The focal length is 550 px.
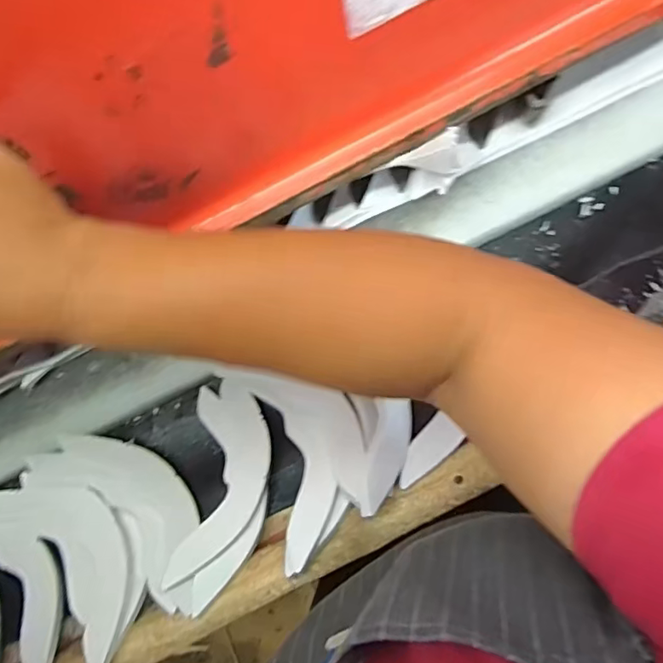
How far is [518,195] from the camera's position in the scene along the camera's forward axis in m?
0.51

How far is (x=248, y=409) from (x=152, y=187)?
21.9 cm

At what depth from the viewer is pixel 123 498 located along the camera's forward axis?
0.49m

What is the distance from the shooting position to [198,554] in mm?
453

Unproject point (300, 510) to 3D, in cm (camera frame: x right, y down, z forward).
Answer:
(-2.5, 14.2, 43.5)

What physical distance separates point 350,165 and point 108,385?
298 millimetres

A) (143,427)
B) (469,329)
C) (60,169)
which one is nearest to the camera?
(469,329)

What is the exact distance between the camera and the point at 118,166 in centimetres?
34.7

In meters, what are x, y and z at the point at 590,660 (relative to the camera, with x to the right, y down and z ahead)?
(0.090, 0.115, 0.192)

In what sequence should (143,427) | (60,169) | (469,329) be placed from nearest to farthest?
1. (469,329)
2. (60,169)
3. (143,427)

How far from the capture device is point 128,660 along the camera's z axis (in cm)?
44.9

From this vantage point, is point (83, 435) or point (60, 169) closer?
point (60, 169)

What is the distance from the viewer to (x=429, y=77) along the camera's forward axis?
45.8 centimetres

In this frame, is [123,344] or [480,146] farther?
[480,146]

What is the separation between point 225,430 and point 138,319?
26.6cm

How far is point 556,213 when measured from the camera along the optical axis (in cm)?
52.7

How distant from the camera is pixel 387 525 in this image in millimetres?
441

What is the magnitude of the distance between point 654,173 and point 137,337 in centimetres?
50.0

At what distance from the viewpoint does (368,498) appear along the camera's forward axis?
0.41 m

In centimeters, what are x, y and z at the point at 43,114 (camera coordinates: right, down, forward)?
(-15.3, -11.5, 29.2)

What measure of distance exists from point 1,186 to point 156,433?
13.15 inches

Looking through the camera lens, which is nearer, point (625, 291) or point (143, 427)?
point (625, 291)

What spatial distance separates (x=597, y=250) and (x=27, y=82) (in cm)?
46.3
